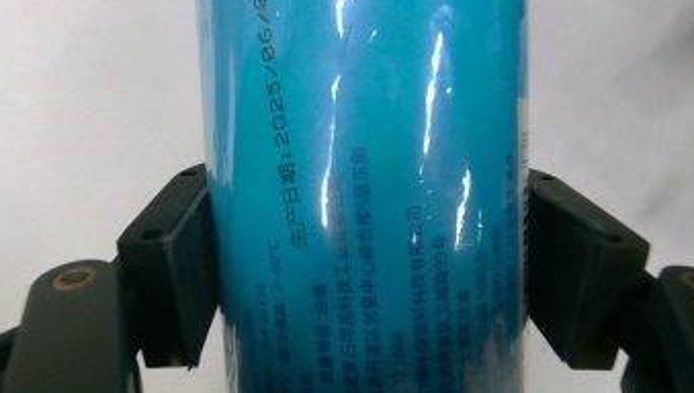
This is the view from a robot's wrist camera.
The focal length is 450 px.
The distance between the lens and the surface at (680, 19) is two hundred thirty millimetres.
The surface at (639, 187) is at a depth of two hundred twenty-one millimetres.
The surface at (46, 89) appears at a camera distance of two hundred nine millimetres.
